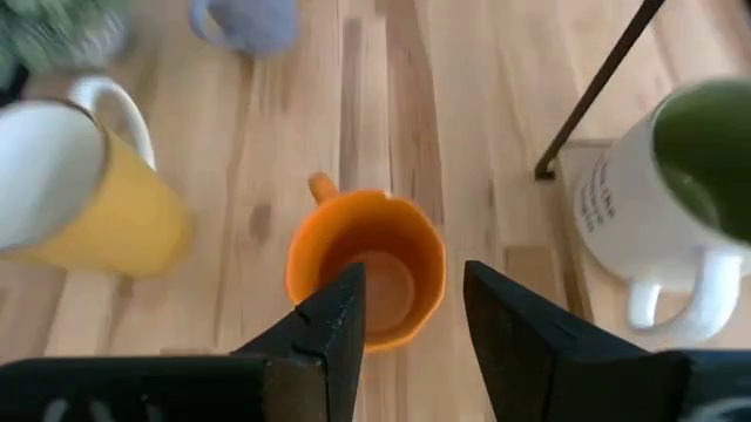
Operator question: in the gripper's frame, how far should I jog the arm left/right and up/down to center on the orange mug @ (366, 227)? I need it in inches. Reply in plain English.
Go 0.9 in to the left and 1.8 in down.
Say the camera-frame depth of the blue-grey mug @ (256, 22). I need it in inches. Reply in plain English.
I'd say 13.2 in.
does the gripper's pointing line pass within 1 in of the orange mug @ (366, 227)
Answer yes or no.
No.
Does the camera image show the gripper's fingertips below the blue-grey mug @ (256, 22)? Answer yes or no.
Yes.
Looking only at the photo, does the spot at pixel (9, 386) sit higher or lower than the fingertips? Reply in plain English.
The spot at pixel (9, 386) is lower in the photo.
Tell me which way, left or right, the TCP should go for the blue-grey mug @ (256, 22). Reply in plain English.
That's left.
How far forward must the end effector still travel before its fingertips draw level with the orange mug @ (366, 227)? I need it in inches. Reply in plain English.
5.5 in.
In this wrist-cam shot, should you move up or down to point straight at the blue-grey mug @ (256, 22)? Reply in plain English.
It's up.
